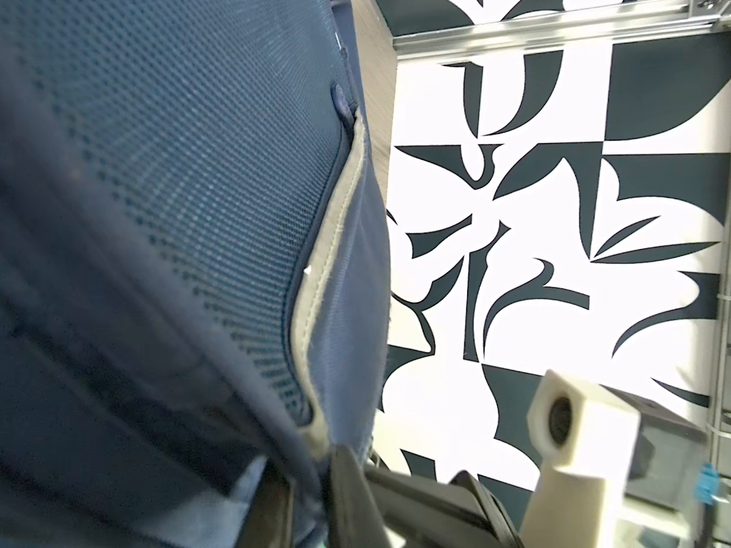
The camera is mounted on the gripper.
Straight-line distance, the surface at (267, 190) to the surface at (302, 514)? A rough figure will do. Say it as you would aloud.
seven centimetres
The surface at (727, 361) vs the surface at (267, 190): is the first one farther from the camera? Answer yes or no.
yes
I'm checking: the surface at (294, 1) further than 20 centimetres from the camera? Answer yes or no.
no
Please determine whether the surface at (544, 243) is closer to the camera than the surface at (324, 437). Answer yes or no.
no
What's the distance to the surface at (302, 514) from the camera position? A rough figure will do. Say it as you would aloud.
eight centimetres
Depth reading at the surface at (665, 55)? A rough figure will do. Say it as you would aloud.
fifty-eight centimetres
Let me check the distance from the surface at (727, 361) to the surface at (544, 243). A rough figure will do. Say it as you would aloud.
twenty-four centimetres
Give the 3D distance separating the surface at (665, 55) and the surface at (324, 437). A rough figure will do. Say it as you would aloud.
seventy-two centimetres
